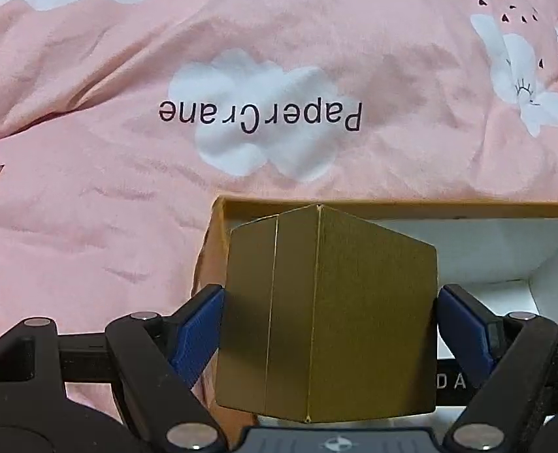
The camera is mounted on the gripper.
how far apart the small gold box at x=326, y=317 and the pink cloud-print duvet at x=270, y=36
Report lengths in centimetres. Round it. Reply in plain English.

The distance is about 34 cm.

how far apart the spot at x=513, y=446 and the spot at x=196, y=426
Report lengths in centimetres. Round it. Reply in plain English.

The distance is about 5 cm.

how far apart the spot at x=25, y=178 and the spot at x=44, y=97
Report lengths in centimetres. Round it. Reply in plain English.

The distance is about 7 cm.

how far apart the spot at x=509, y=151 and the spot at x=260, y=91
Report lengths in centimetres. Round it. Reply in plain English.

The distance is about 24 cm.

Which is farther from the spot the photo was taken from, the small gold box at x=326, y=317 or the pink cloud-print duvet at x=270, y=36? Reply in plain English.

The farther one is the pink cloud-print duvet.

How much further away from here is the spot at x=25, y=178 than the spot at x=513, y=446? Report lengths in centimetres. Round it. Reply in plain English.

Estimated 25 cm.

